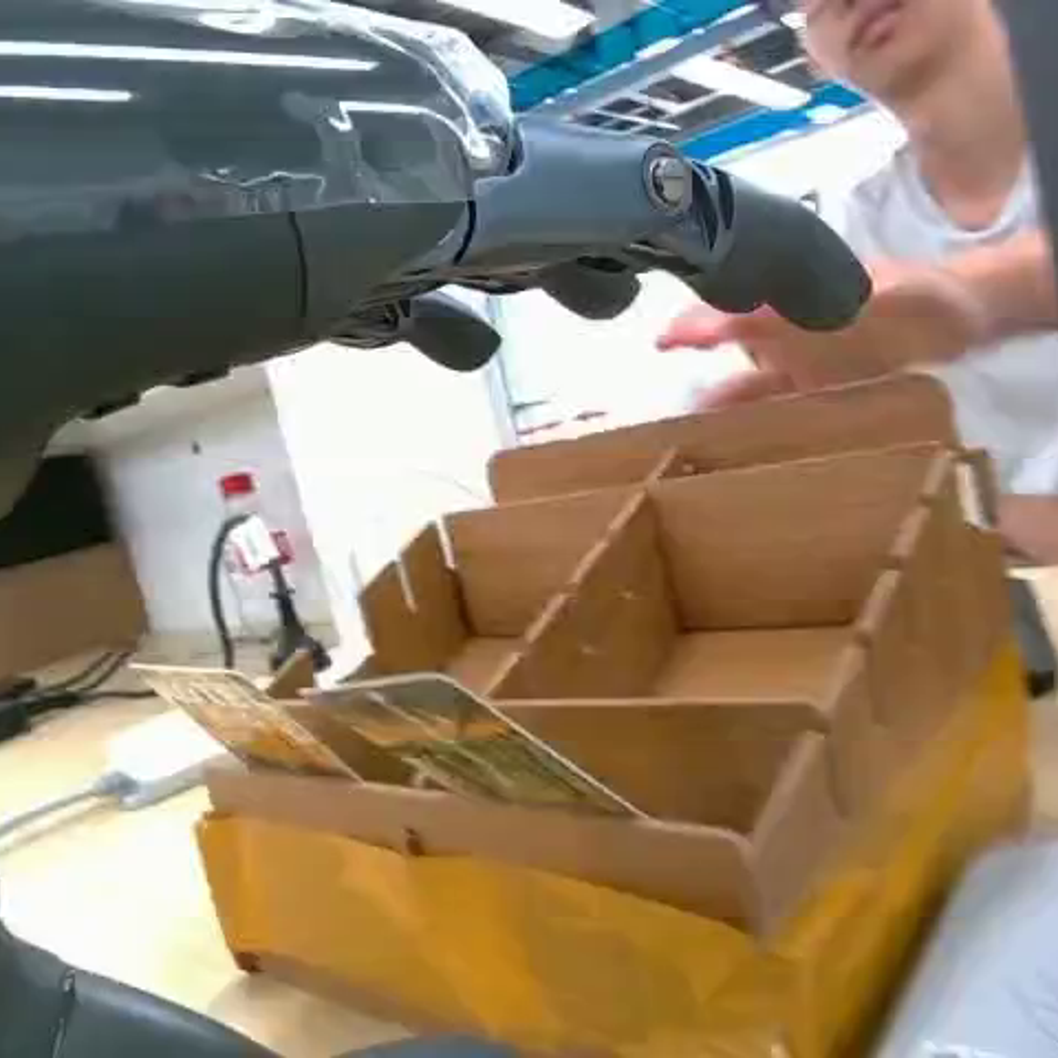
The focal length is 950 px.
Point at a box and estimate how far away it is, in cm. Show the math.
Pixel: (728, 618)
Endpoints: (202, 840), (1021, 687)
Apparent size = √((1021 - 202)² + (840 - 687)²) = 833 px
True size ≈ 24.7 cm
Depth = focal length × true size / apparent size = 950 × 24.7 / 833 = 28.2 cm
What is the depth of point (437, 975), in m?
0.237
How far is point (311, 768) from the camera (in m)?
0.256
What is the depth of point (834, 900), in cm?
18.6
